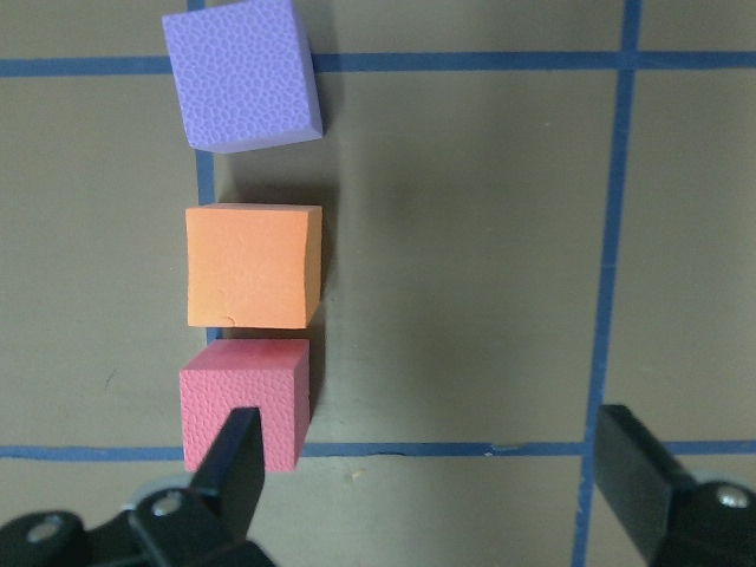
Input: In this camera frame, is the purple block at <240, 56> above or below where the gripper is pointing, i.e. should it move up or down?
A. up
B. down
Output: A.
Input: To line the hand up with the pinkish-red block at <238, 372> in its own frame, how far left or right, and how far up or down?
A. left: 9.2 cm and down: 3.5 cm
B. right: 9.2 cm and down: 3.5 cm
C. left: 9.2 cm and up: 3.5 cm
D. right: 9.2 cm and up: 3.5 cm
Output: A.
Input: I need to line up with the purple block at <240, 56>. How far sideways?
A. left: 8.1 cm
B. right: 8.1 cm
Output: A.
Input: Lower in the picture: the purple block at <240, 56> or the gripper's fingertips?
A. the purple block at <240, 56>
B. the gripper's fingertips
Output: B.
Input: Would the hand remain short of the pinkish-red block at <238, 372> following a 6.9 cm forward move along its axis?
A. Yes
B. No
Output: A.
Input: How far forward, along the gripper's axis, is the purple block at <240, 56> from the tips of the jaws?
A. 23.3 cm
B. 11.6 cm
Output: B.
